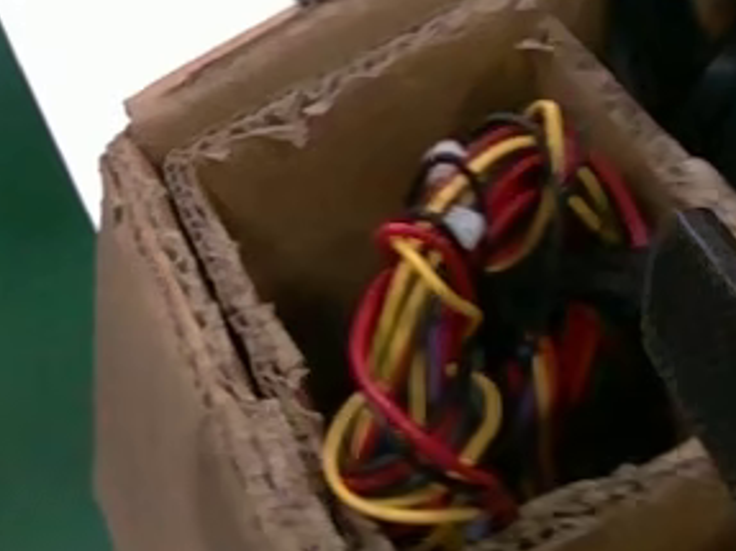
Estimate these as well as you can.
Input: am i right that pixel (188, 116) is further from camera than pixel (429, 508)
Options: No | Yes
Output: Yes
Input: Can you tell if pixel (632, 149) is closer to the camera than the power supply near (465, 329)?
Options: No | Yes
Output: No
Input: I want to know how far pixel (229, 498) is from the camera.
Options: 0.634 meters | 0.097 meters | 0.339 meters | 0.181 meters
Output: 0.181 meters
Input: what is distance between pixel (465, 398) and the power supply near (465, 329)
Output: 0.011 meters
